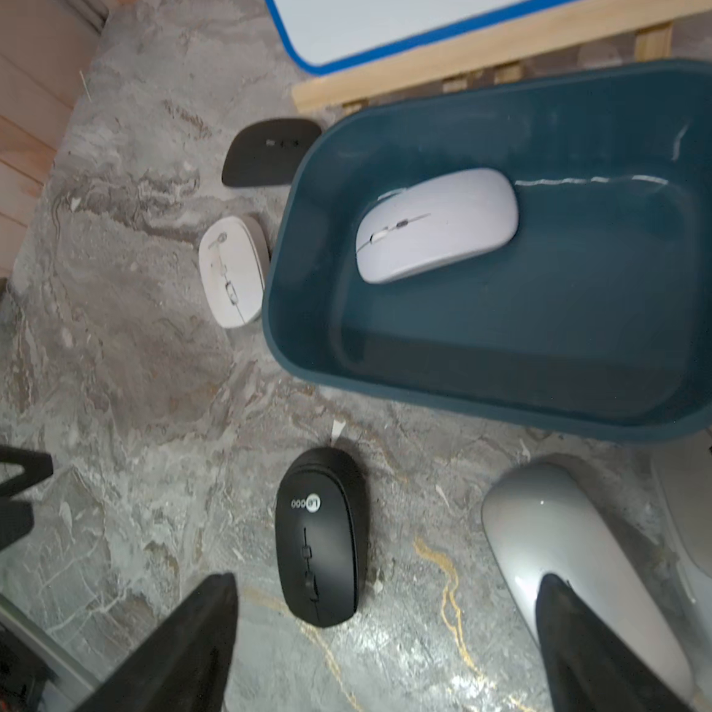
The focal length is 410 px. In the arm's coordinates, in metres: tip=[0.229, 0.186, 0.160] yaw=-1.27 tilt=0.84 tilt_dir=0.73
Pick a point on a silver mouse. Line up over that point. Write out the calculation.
Silver mouse: at (553, 526)
Where the gripper would land: (498, 536)
Gap right in the picture ≈ 0.028 m
Gap up in the picture ≈ 0.006 m
Picture right, in the arm's axes = (cos(yaw), sin(yaw)) = (cos(-1.27), sin(-1.27)) = (0.296, -0.955)
Picture up, in the arm's axes = (-sin(yaw), cos(yaw)) = (0.955, 0.296)
Move = gap right × picture right + gap up × picture up = 0.028 × (0.296, -0.955) + 0.006 × (0.955, 0.296) = (0.014, -0.025) m
New position = tip + move = (0.229, 0.186) + (0.014, -0.025) = (0.243, 0.161) m
Length of the move = √(0.014² + (-0.025)²) = 0.029 m
Lined up to begin with (within 0.02 m)? 0.029 ≥ 0.02, so no
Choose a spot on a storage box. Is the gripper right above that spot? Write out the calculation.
Storage box: at (490, 405)
Where the gripper would land: (498, 536)
Gap right in the picture ≈ 0.008 m
Gap up in the picture ≈ 0.056 m
Picture right, in the arm's axes = (cos(yaw), sin(yaw)) = (cos(-1.27), sin(-1.27)) = (0.296, -0.955)
Picture up, in the arm's axes = (-sin(yaw), cos(yaw)) = (0.955, 0.296)
Move = gap right × picture right + gap up × picture up = 0.008 × (0.296, -0.955) + 0.056 × (0.955, 0.296) = (0.056, 0.009) m
New position = tip + move = (0.229, 0.186) + (0.056, 0.009) = (0.285, 0.195) m
Length of the move = √(0.056² + 0.009²) = 0.057 m
Lined up (within 0.02 m)? 0.057 ≥ 0.02, so no
